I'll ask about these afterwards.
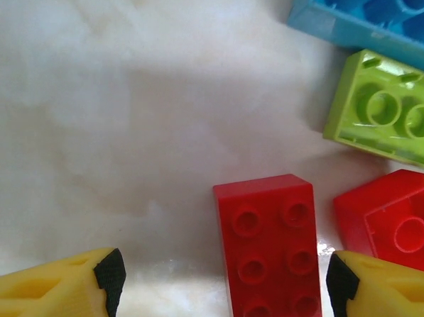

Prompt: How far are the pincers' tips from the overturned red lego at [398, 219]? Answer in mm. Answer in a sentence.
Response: The gap between the jaw tips and the overturned red lego at [398, 219] is about 60 mm.

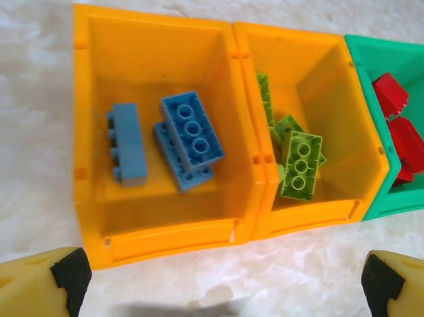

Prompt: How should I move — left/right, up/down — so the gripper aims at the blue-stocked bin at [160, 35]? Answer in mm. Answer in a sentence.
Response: The planar move that aligns the end effector with the blue-stocked bin at [160, 35] is 52 mm left and 65 mm up.

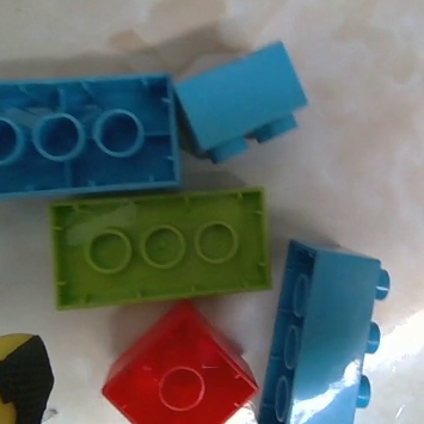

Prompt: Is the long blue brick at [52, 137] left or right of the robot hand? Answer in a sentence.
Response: With respect to the fingers, the long blue brick at [52, 137] is located on the left.

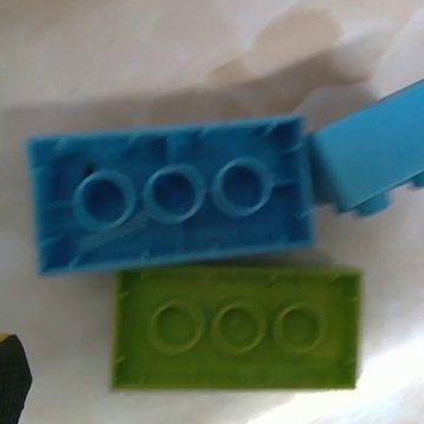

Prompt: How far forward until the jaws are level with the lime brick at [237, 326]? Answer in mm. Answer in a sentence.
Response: Depth-wise, along the approach, the lime brick at [237, 326] lies in front of the fingers by 25 mm.

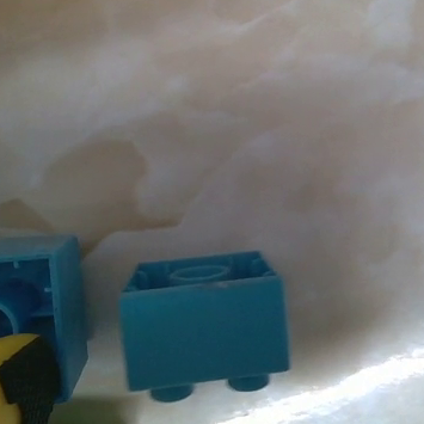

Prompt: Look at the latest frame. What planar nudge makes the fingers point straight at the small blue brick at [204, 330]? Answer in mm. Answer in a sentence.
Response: The gripper is lined up with the small blue brick at [204, 330] once it moves 9 mm left and 8 mm up.

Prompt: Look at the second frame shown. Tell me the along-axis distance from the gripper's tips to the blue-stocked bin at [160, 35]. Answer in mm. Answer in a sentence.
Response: The forward offset of the blue-stocked bin at [160, 35] from the gripper's fingertips along the gripper's pointing direction is 175 mm.

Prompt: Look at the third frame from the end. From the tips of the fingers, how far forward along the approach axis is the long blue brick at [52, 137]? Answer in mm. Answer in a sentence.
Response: Looking down the gripper's axis, the fingertips are behind the long blue brick at [52, 137] by 53 mm.

